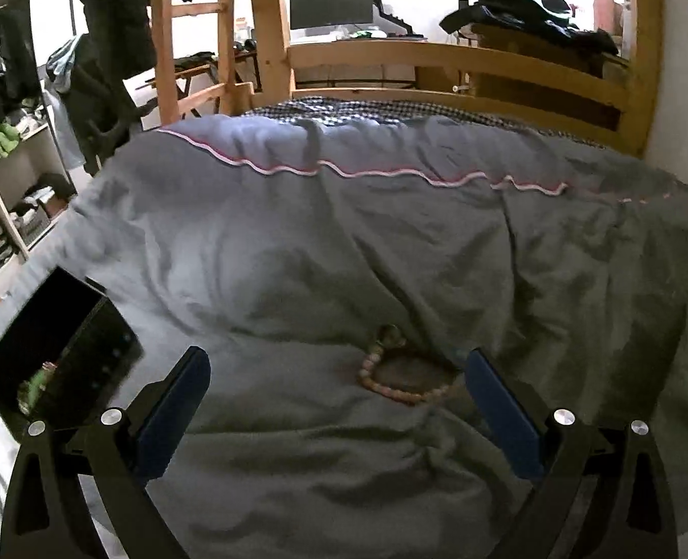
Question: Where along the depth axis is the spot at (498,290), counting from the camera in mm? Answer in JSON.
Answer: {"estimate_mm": 240}

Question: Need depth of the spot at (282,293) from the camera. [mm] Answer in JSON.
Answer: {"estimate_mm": 287}

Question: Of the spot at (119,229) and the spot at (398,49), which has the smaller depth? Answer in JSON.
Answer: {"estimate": "spot at (119,229)"}

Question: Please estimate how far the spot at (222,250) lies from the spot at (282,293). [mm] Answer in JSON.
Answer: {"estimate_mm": 101}

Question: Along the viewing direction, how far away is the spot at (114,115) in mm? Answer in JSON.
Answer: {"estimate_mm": 993}

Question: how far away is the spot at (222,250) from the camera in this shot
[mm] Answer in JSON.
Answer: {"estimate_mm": 331}

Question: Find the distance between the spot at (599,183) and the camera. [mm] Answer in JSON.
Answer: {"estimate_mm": 359}

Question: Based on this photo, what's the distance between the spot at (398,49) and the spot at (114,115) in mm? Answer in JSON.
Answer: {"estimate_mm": 1248}

